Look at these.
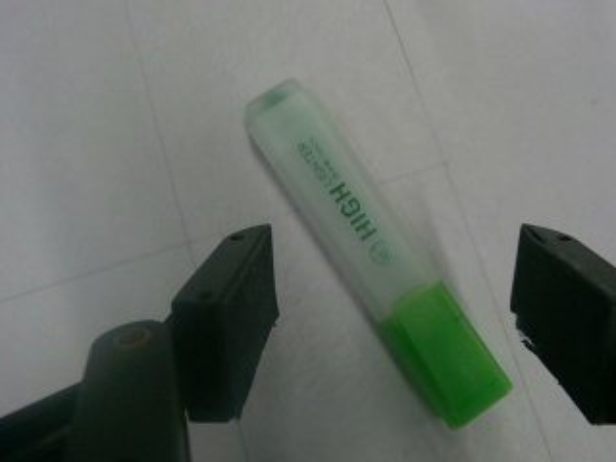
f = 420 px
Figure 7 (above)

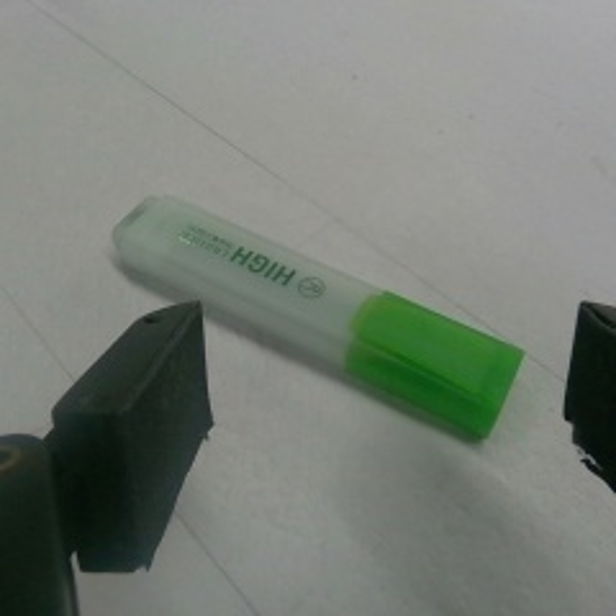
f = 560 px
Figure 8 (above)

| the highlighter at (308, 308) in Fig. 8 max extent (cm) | 11.8 |
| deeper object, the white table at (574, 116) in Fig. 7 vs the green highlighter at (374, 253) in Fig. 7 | white table |
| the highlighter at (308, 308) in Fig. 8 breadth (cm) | 2.5 |
